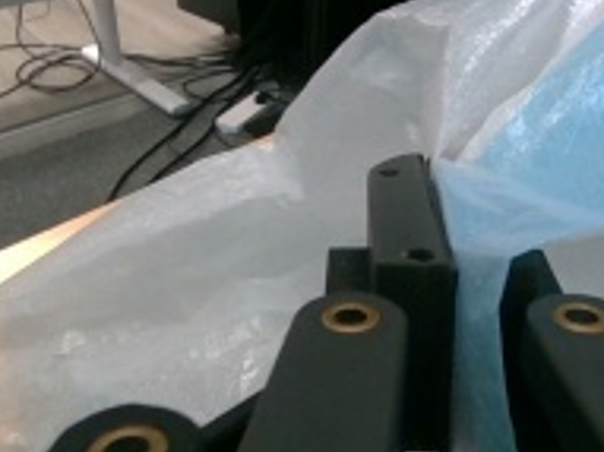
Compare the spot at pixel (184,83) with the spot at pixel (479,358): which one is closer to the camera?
spot at pixel (479,358)
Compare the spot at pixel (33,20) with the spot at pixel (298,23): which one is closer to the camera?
spot at pixel (298,23)
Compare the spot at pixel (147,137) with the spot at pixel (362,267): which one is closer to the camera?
spot at pixel (362,267)
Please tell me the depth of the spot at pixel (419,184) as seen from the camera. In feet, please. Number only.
0.4
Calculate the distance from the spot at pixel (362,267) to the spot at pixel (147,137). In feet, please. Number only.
6.1
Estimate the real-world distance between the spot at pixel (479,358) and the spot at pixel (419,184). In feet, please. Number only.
0.1
